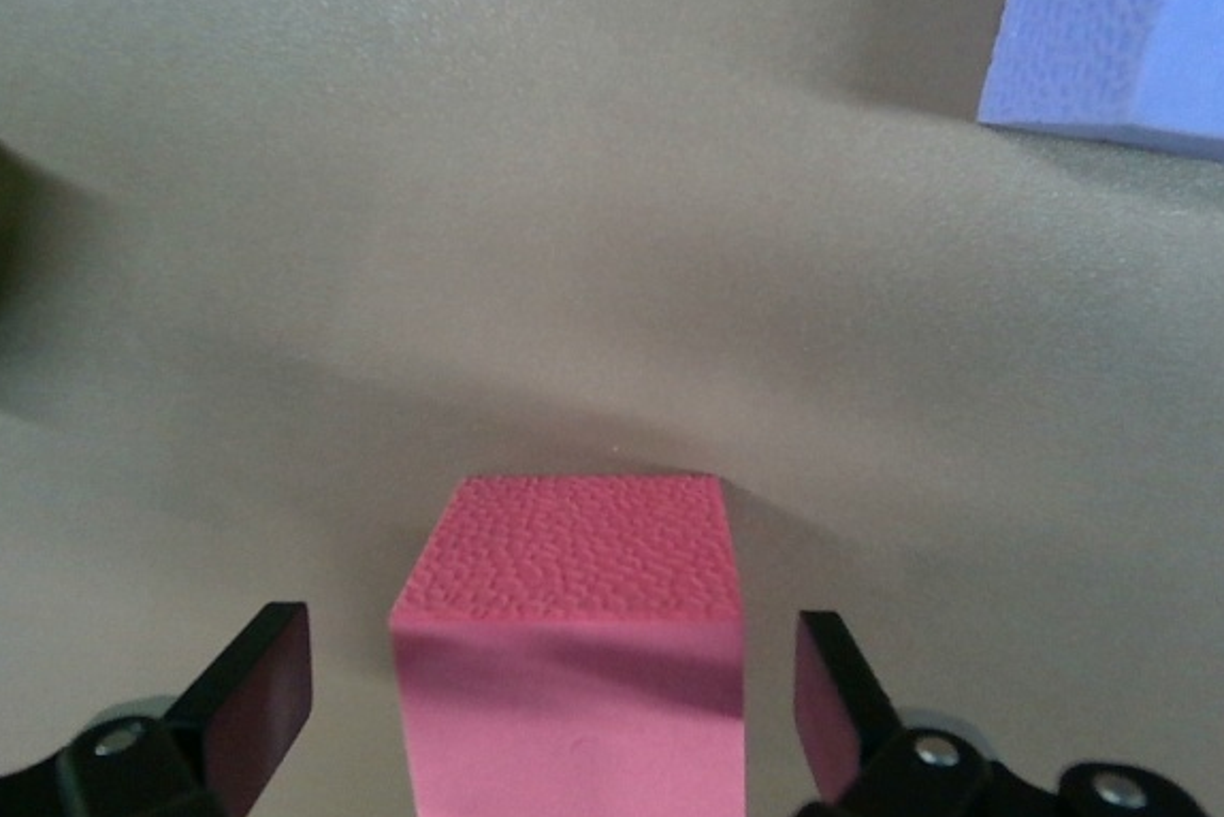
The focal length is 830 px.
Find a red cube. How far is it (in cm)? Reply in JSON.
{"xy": [568, 660], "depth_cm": 13.9}
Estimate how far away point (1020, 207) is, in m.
0.172
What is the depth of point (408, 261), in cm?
18.4
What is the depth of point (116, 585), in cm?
21.2
